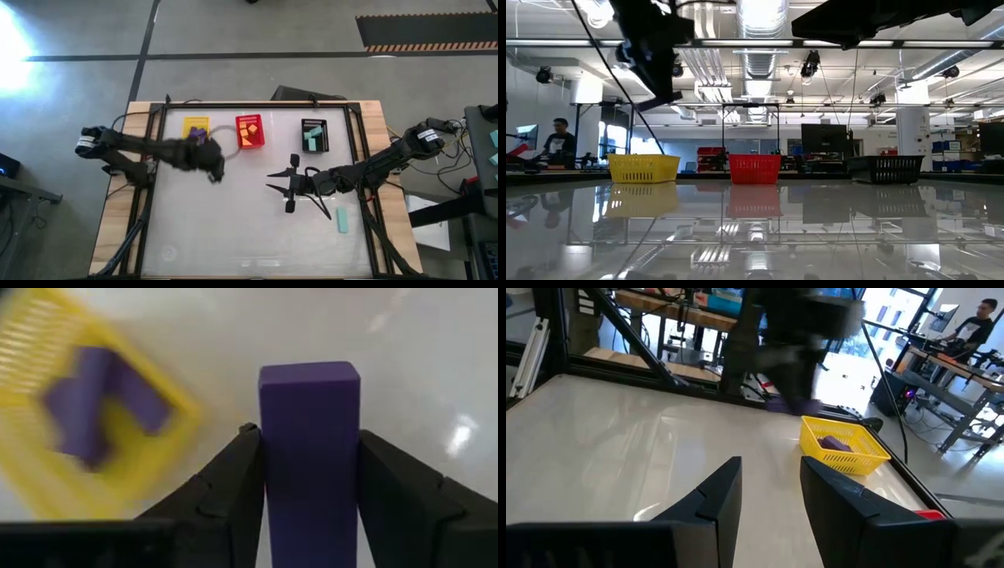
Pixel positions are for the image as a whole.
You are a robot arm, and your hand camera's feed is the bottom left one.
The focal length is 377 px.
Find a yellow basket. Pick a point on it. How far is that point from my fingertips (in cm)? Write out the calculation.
Where the fingertips would meet: pixel (309, 444), depth: about 11.0 cm
Yellow basket: pixel (11, 364), depth: about 28.0 cm
Forward = object depth - fingertip depth = 28.0 - 11.0 = 17.0 cm
Right of the fingertips: about -20.9 cm
Down from the fingertips: about -2.9 cm
Distance = sqrt(forward^2 + right^2 + down^2) = sqrt(17.0^2 + (-20.9)^2 + (-2.9)^2) = 27.1 cm
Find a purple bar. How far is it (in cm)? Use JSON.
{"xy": [308, 444], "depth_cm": 9.1}
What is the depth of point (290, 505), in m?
0.096
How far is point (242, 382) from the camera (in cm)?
26.3
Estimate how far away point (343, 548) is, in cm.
10.0
